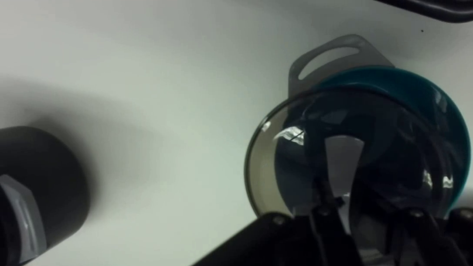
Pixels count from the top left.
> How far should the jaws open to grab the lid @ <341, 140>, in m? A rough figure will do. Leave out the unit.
0.06
